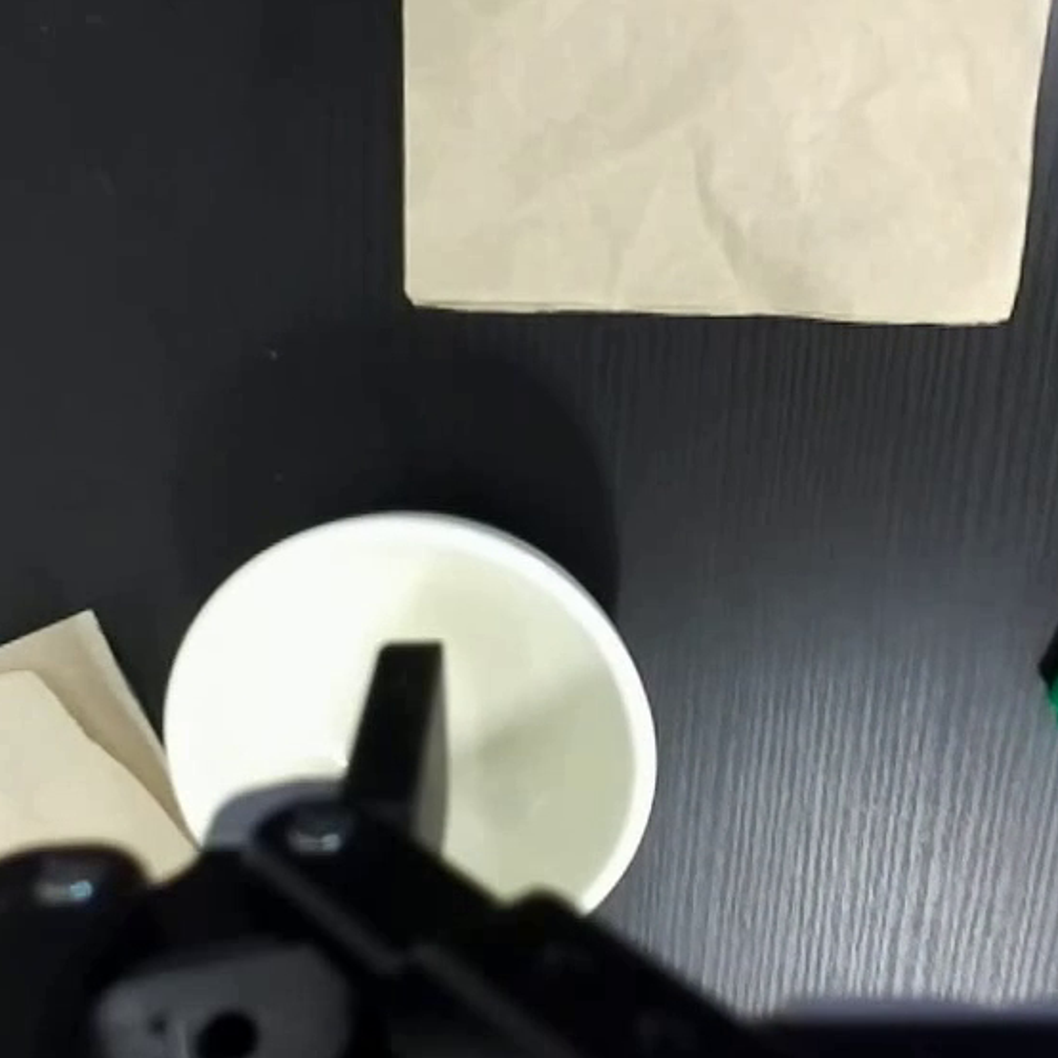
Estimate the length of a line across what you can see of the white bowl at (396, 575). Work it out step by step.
Actual size ~ 12.7 cm
Edge pixels: (183, 644), (653, 745)
Size in the image = sqrt((653 - 183)**2 + (745 - 644)**2) = 481 px
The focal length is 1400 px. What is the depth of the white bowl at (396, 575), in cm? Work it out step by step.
Depth = focal length * actual size / size in the image = 1400 * 12.7 / 481 = 37.0 cm
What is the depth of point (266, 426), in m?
0.40
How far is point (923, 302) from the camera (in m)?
0.38
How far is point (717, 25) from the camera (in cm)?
36.3
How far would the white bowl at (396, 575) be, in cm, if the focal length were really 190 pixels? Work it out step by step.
Depth = focal length * actual size / size in the image = 190 * 12.7 / 481 = 5.0 cm
